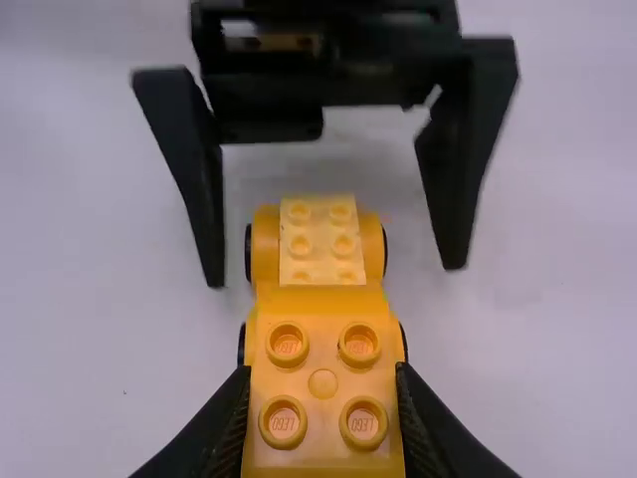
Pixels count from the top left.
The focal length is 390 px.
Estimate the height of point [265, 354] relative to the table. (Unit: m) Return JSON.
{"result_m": 0.077}
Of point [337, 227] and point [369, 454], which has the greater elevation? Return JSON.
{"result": "point [369, 454]"}
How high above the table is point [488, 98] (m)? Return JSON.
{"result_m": 0.082}
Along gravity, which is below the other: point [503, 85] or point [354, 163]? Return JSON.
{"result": "point [354, 163]"}
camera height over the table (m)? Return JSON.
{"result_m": 0.161}
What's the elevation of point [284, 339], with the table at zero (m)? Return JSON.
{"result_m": 0.076}
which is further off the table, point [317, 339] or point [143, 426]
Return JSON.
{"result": "point [317, 339]"}
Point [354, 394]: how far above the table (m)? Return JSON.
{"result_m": 0.077}
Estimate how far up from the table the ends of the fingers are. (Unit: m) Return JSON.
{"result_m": 0.064}
